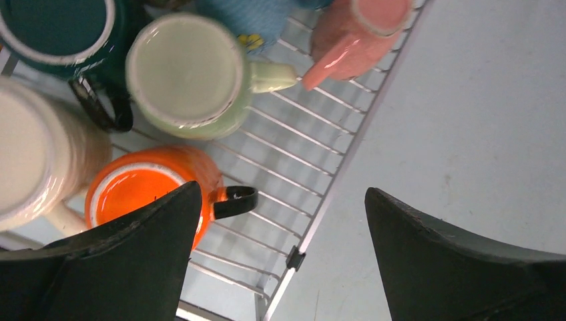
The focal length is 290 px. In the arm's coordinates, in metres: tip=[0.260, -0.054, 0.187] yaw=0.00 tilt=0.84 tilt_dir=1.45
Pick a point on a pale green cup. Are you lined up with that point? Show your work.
Pale green cup: pixel (193, 78)
Spot straight below the gripper: (262, 169)
Gap right in the picture: about -0.051 m
Gap up in the picture: about 0.070 m
Picture right, in the arm's axes = (cos(yaw), sin(yaw)) = (cos(0.00), sin(0.00)) = (1.000, 0.000)
Picture up, in the arm's axes = (-sin(yaw), cos(yaw)) = (0.000, 1.000)
Move = gap right * picture right + gap up * picture up = -0.051 * (1.000, 0.000) + 0.070 * (0.000, 1.000) = (-0.051, 0.070) m
Goal = tip + move = (0.260, -0.054) + (-0.051, 0.070) = (0.209, 0.016) m
Length of the move = sqrt((-0.051)^2 + 0.070^2) = 0.087 m
Lined up (within 0.02 m)? 0.087 >= 0.02, so no
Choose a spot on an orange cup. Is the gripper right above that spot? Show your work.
Orange cup: pixel (148, 172)
Spot straight below the gripper: (262, 169)
Gap right in the picture: about -0.082 m
Gap up in the picture: about 0.009 m
Picture right, in the arm's axes = (cos(yaw), sin(yaw)) = (cos(0.00), sin(0.00)) = (1.000, 0.000)
Picture up, in the arm's axes = (-sin(yaw), cos(yaw)) = (0.000, 1.000)
Move = gap right * picture right + gap up * picture up = -0.082 * (1.000, 0.000) + 0.009 * (0.000, 1.000) = (-0.082, 0.009) m
Goal = tip + move = (0.260, -0.054) + (-0.082, 0.009) = (0.178, -0.045) m
Length of the move = sqrt((-0.082)^2 + 0.009^2) = 0.082 m
Lined up (within 0.02 m)? 0.082 >= 0.02, so no
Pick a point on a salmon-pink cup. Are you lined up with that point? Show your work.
Salmon-pink cup: pixel (358, 29)
Spot straight below the gripper: (262, 169)
Gap right in the picture: about 0.062 m
Gap up in the picture: about 0.108 m
Picture right, in the arm's axes = (cos(yaw), sin(yaw)) = (cos(0.00), sin(0.00)) = (1.000, 0.000)
Picture up, in the arm's axes = (-sin(yaw), cos(yaw)) = (0.000, 1.000)
Move = gap right * picture right + gap up * picture up = 0.062 * (1.000, 0.000) + 0.108 * (0.000, 1.000) = (0.062, 0.108) m
Goal = tip + move = (0.260, -0.054) + (0.062, 0.108) = (0.322, 0.054) m
Length of the move = sqrt(0.062^2 + 0.108^2) = 0.125 m
Lined up (within 0.02 m)? 0.125 >= 0.02, so no
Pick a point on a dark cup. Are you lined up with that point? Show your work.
Dark cup: pixel (69, 37)
Spot straight below the gripper: (262, 169)
Gap right in the picture: about -0.127 m
Gap up in the picture: about 0.094 m
Picture right, in the arm's axes = (cos(yaw), sin(yaw)) = (cos(0.00), sin(0.00)) = (1.000, 0.000)
Picture up, in the arm's axes = (-sin(yaw), cos(yaw)) = (0.000, 1.000)
Move = gap right * picture right + gap up * picture up = -0.127 * (1.000, 0.000) + 0.094 * (0.000, 1.000) = (-0.127, 0.094) m
Goal = tip + move = (0.260, -0.054) + (-0.127, 0.094) = (0.133, 0.040) m
Length of the move = sqrt((-0.127)^2 + 0.094^2) = 0.158 m
Lined up (within 0.02 m)? 0.158 >= 0.02, so no
